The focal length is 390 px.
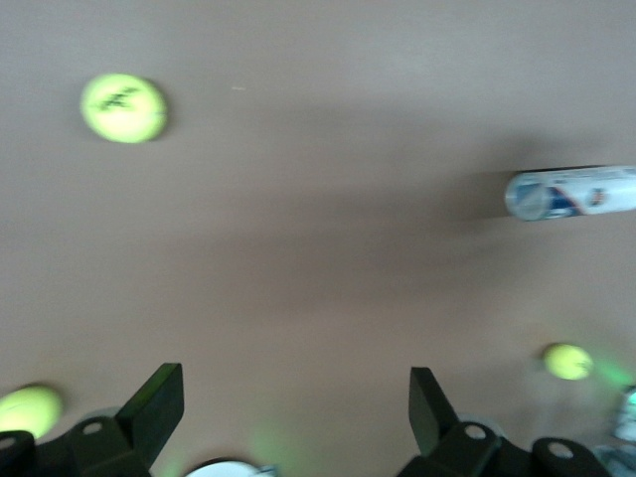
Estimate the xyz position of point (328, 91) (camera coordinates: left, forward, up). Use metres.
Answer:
(-0.009, 0.480, 0.188)

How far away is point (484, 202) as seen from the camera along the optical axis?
60.4 centimetres

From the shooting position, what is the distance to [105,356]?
0.532 m

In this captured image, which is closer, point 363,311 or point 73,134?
point 73,134

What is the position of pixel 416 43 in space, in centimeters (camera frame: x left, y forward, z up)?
(-12.2, 48.6, 25.3)

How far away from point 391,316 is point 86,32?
55.1 centimetres

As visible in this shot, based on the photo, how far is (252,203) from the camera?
50.7cm

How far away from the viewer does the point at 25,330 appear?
19.26 inches

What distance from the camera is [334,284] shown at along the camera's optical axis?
587mm

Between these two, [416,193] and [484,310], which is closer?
[416,193]

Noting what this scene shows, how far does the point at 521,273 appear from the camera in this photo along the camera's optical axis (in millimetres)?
683

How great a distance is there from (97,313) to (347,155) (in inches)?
15.44

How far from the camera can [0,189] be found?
1.394ft

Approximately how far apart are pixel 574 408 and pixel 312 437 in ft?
2.097

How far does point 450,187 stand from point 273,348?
0.366 metres

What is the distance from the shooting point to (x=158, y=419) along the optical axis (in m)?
0.131

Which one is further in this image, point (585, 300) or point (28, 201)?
point (585, 300)
